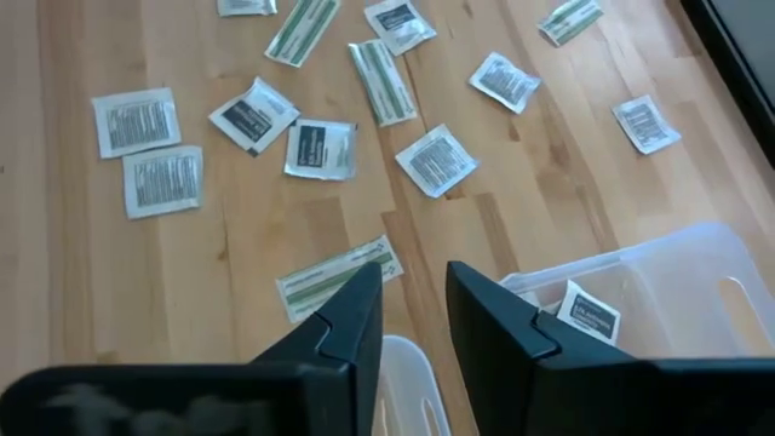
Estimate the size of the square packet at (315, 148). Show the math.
Physical size ≈ 5.4 cm
Edge pixels: (288, 146), (354, 153)
Apparent size = √((354 − 288)² + (153 − 146)²) = 66 px
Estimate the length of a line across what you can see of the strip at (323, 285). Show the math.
Physical size ≈ 8.9 cm
Edge pixels: (284, 302), (395, 255)
Apparent size = √((395 − 284)² + (302 − 255)²) = 121 px
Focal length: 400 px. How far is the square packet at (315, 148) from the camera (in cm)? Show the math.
Distance from the camera = focal length × physical size / apparent size = 400 × 5.4 / 66 = 32.7 cm
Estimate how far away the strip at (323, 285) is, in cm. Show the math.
Distance from the camera = focal length × physical size / apparent size = 400 × 8.9 / 121 = 29.4 cm
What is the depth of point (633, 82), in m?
0.408
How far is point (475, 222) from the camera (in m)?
0.327
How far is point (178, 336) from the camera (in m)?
0.263
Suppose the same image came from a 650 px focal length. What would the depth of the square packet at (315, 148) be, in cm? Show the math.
Distance from the camera = focal length × physical size / apparent size = 650 × 5.4 / 66 = 53.2 cm
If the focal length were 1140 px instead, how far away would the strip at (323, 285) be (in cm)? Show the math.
Distance from the camera = focal length × physical size / apparent size = 1140 × 8.9 / 121 = 83.9 cm
